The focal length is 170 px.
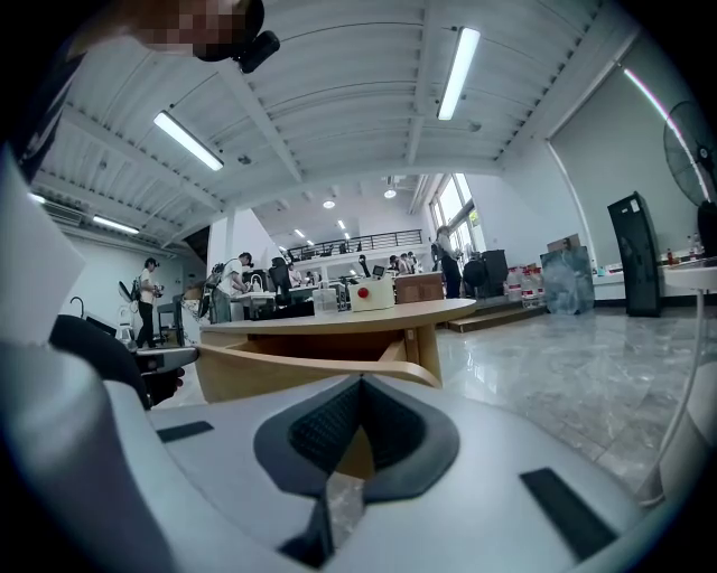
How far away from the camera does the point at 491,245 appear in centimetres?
341.8

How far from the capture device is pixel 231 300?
7.628 ft

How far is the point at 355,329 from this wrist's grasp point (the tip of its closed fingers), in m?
0.131

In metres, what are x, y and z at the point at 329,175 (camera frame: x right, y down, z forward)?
(-0.540, -2.069, 2.663)

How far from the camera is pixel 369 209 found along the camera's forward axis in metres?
5.939

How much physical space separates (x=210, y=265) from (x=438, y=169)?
5094 mm

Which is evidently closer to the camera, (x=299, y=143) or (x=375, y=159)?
(x=299, y=143)

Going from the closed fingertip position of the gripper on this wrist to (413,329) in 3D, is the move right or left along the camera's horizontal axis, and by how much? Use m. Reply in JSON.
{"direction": "right", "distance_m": 0.091}

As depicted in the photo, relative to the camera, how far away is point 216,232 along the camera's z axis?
10.462 ft

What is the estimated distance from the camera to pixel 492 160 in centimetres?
240.1

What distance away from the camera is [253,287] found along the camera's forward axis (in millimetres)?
2544

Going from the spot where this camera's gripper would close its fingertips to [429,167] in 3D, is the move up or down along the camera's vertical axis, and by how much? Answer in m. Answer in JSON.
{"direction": "up", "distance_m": 2.265}

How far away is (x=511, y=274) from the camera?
2.206 metres

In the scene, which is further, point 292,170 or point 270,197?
point 270,197

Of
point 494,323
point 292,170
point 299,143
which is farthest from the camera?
point 292,170

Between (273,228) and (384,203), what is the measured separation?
4436 millimetres

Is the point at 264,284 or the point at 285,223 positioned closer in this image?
the point at 264,284

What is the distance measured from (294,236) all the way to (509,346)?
22.220 feet

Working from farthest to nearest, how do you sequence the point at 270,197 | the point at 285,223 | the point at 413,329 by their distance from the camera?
the point at 285,223, the point at 270,197, the point at 413,329

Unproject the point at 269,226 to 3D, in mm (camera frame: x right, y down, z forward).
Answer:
(-3611, -2525, 6013)

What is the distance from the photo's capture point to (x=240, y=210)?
2957mm

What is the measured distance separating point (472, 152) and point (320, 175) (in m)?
2.919

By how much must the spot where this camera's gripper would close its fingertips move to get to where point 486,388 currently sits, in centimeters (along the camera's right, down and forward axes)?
(63.4, 43.8, 53.6)

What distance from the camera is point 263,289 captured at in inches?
114.37

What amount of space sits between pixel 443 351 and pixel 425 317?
52.99 inches

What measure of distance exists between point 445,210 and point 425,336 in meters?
6.879

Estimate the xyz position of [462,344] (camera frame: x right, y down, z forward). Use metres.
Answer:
(0.959, 0.512, 1.398)
